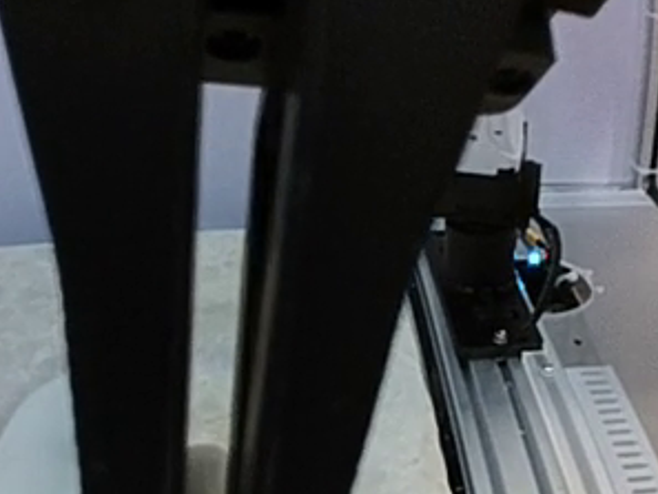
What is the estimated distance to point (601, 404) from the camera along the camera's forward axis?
0.512 m

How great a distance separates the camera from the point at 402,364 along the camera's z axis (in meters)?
0.564

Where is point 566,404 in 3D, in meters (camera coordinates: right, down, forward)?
(0.170, 0.108, 0.512)

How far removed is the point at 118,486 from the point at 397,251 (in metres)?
0.026

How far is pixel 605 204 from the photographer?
2.621 ft

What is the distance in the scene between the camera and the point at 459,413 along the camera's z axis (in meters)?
0.514

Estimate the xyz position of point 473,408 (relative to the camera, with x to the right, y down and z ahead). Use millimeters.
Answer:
(103, 112, 519)

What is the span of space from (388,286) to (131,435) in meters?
0.021

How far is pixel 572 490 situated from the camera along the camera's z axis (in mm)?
438

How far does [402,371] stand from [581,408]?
136 millimetres

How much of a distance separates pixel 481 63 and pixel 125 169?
0.084ft

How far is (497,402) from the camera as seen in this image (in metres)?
0.520

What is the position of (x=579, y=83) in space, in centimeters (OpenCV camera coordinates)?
(27.6, -17.8, 78.7)

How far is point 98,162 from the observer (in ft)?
0.153

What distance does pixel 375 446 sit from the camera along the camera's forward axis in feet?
1.596

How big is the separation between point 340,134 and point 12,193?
33.27 inches

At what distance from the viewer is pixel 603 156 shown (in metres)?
0.826

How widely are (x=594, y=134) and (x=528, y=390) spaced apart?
399 millimetres
